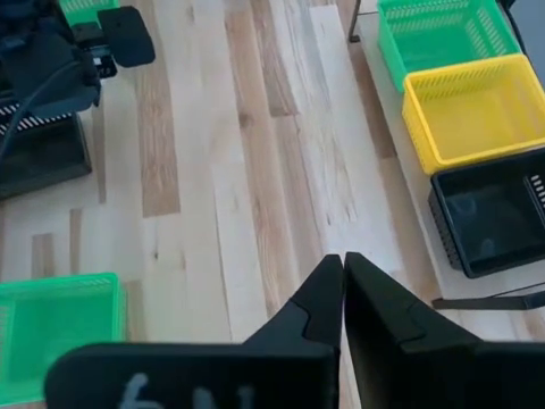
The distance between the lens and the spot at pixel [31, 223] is 47.5 centimetres.
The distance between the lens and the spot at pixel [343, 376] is 40.7 centimetres.
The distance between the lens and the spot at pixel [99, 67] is 37.8 centimetres.
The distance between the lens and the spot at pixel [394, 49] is 42.2 centimetres.
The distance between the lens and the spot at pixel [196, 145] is 50.1 centimetres.
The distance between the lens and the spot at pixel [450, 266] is 38.8 centimetres.
